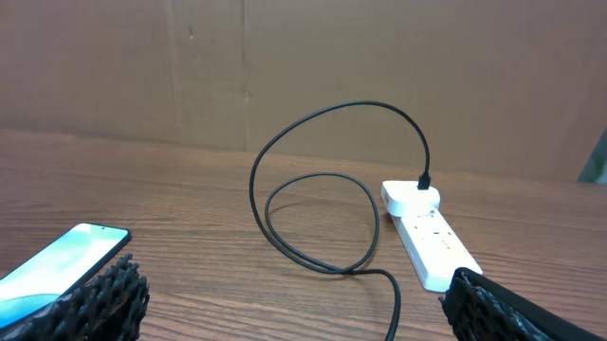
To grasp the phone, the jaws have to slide left.
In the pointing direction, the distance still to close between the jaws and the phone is 18 cm.
